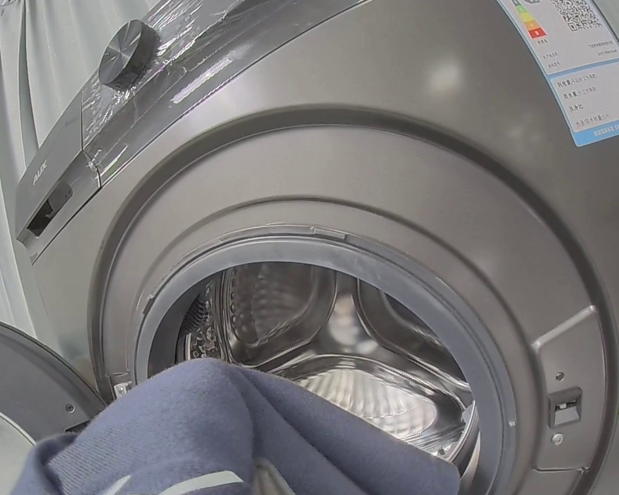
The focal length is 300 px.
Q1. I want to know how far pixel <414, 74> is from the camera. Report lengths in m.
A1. 0.16 meters

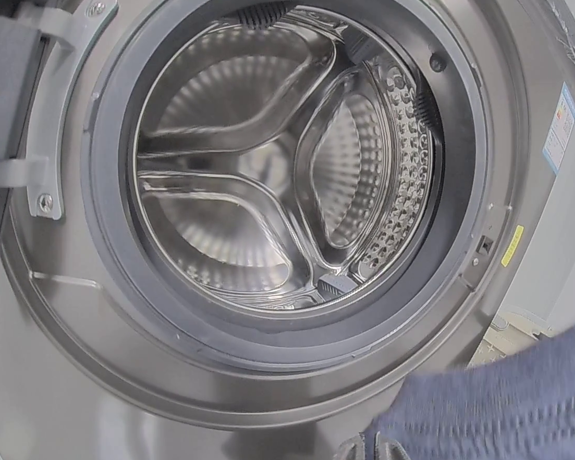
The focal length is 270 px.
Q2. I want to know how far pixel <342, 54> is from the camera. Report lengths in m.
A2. 0.45 meters

